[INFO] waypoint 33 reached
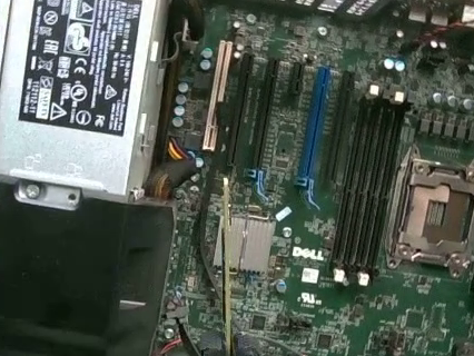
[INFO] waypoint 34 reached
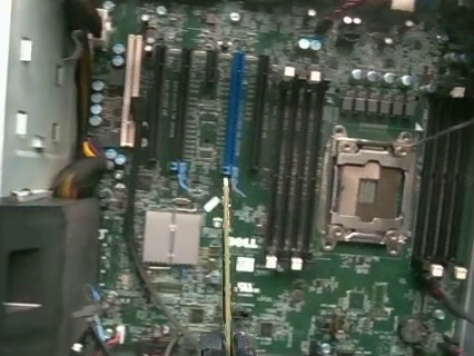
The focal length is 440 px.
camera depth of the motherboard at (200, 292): 0.359m
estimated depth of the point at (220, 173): 0.358m
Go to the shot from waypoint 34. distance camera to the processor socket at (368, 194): 0.371m
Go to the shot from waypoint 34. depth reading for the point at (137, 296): 0.353m
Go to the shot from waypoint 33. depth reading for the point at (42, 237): 0.203m
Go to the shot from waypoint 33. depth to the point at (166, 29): 0.297m
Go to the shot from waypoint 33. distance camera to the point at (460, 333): 0.387m
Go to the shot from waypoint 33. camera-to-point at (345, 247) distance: 0.371m
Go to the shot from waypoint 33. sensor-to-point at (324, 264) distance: 0.372m
